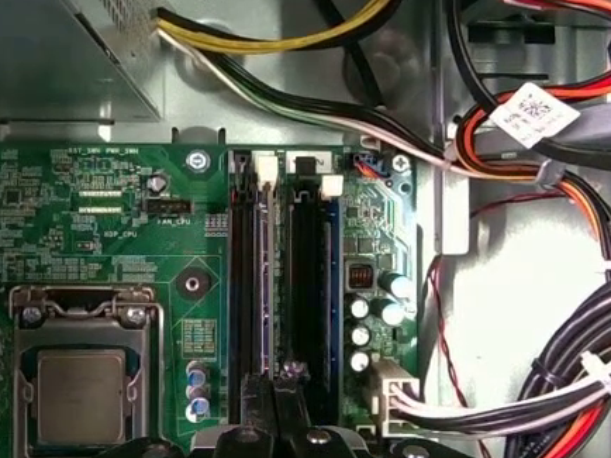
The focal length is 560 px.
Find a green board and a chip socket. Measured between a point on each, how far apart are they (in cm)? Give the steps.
Green board: pixel (44, 214), depth ≈ 19.7 cm
Chip socket: pixel (80, 384), depth ≈ 19.0 cm
Offset across the image ≈ 5.9 cm
Depth offset = 19.7 - 19.0 = 0.7 cm
Total distance = √(offset across the image² + depth offset²) = √(5.9² + 0.7²) = 5.9 cm
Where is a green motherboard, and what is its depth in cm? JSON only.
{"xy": [9, 309], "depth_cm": 19.3}
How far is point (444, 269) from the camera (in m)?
0.214
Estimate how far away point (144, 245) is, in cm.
19.8
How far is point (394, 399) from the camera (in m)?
0.175
